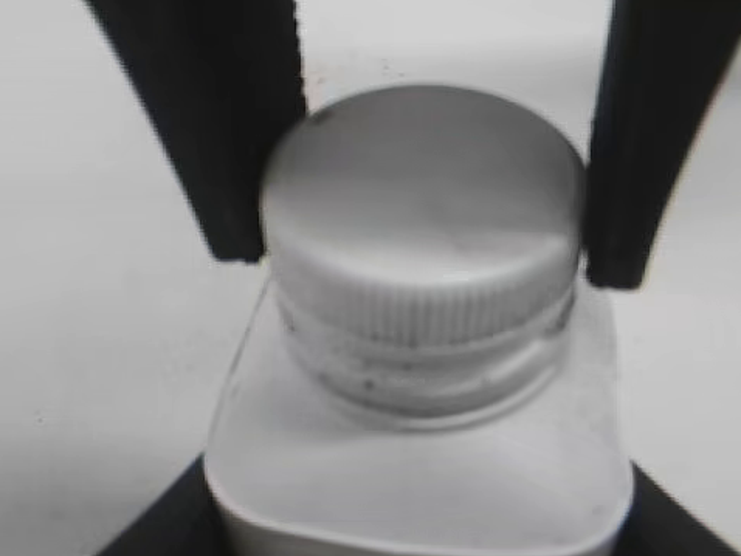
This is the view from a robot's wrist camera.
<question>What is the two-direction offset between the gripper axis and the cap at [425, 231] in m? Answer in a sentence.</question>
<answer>It needs 0.001 meters to the right and 0.054 meters up.</answer>
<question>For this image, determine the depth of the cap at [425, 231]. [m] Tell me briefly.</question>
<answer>0.075 meters, roughly.</answer>
